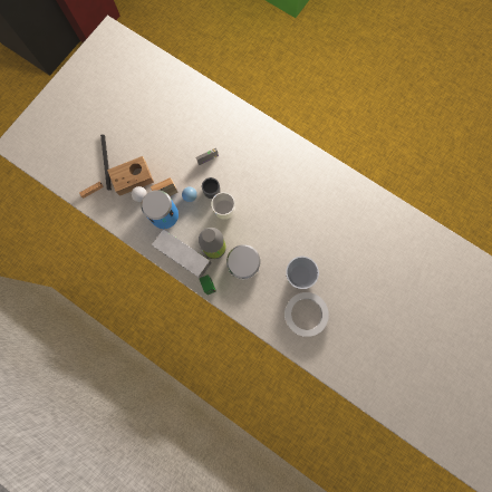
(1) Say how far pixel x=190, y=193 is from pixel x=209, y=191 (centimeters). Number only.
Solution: 6
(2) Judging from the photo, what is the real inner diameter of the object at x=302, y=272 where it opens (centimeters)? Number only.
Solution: 7
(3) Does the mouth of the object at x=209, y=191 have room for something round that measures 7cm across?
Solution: Nope
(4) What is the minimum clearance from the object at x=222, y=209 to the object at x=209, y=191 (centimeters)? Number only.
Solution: 1
